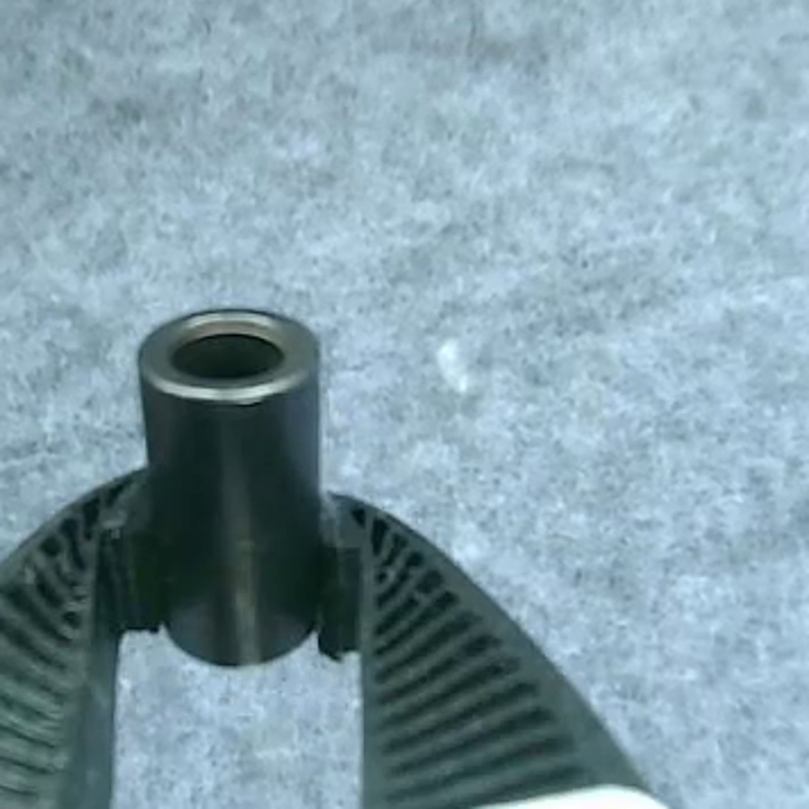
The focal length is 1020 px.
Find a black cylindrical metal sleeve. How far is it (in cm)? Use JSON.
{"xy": [230, 355], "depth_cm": 11.3}
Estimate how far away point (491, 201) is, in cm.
18.4
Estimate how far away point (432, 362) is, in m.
0.178
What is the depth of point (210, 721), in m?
0.168
